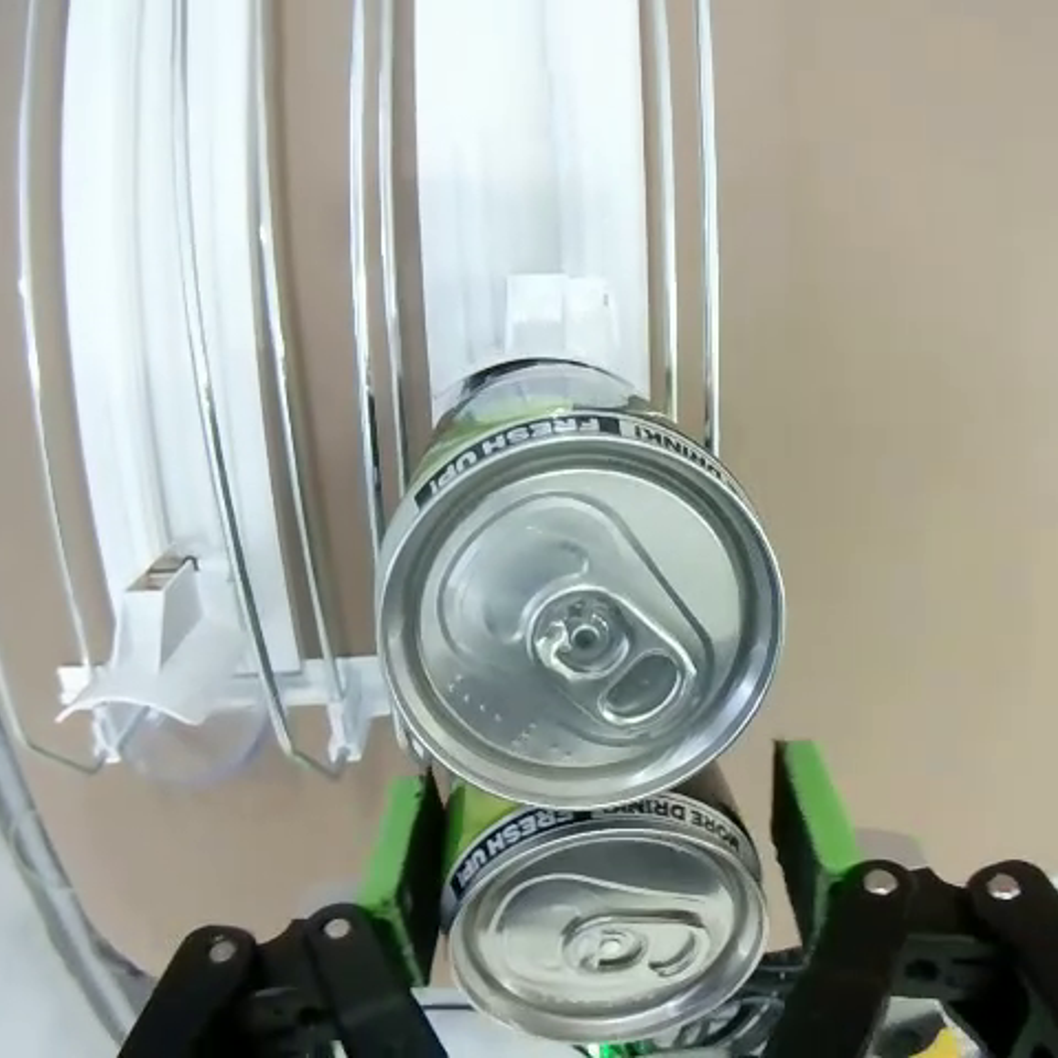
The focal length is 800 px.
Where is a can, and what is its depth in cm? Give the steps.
Location: (580, 589)
Opposite edges: (484, 788), (671, 424)
Size in the image = √((671 - 484)² + (788 - 424)²) = 409 px
True size ≈ 5.7 cm
Distance = focal length × true size / size in the image = 800 × 5.7 / 409 = 11.1 cm
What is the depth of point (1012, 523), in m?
0.266
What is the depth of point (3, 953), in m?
1.148
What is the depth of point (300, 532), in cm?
24.2
